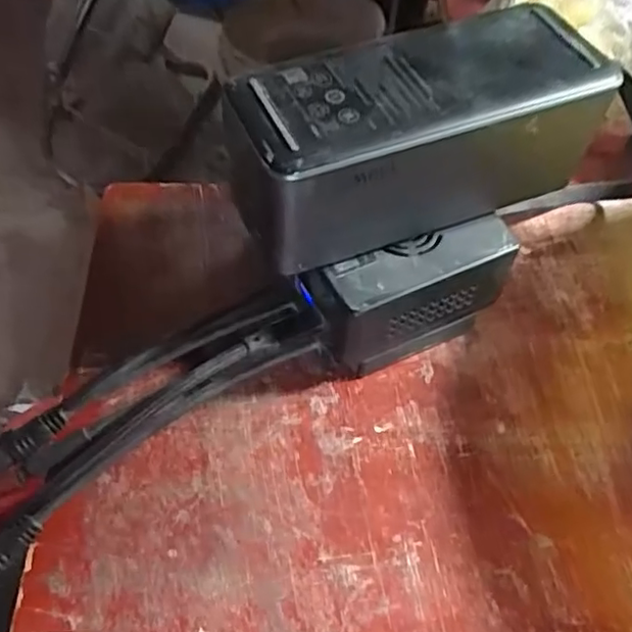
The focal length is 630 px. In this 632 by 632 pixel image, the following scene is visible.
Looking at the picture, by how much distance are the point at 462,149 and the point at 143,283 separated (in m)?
0.16

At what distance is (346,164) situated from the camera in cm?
20.0

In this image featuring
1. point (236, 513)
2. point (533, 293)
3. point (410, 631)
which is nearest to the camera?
point (410, 631)

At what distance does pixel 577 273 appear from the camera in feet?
1.01

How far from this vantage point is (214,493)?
0.23 metres

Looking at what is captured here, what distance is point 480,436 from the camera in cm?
25.3

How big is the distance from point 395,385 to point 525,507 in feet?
0.23

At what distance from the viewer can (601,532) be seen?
233 millimetres

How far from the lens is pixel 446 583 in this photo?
21.7cm

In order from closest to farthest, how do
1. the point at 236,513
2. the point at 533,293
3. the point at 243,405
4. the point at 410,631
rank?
the point at 410,631
the point at 236,513
the point at 243,405
the point at 533,293

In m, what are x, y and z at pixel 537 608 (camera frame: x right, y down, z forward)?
(0.077, 0.101, 0.213)

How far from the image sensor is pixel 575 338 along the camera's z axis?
0.937 ft

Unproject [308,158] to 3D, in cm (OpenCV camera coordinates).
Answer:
(-0.3, -4.7, 19.6)

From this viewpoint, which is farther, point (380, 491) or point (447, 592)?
point (380, 491)

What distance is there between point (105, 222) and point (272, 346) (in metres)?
0.13

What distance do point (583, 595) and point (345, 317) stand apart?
0.13m

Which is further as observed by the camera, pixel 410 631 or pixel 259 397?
pixel 259 397

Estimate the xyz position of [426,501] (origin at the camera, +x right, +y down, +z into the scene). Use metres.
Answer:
(0.042, 0.071, 0.236)

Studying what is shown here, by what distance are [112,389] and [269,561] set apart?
0.309ft

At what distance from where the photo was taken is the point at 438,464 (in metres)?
0.24

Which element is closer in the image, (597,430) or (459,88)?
(459,88)

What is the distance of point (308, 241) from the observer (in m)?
0.22

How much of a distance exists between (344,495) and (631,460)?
0.11 metres
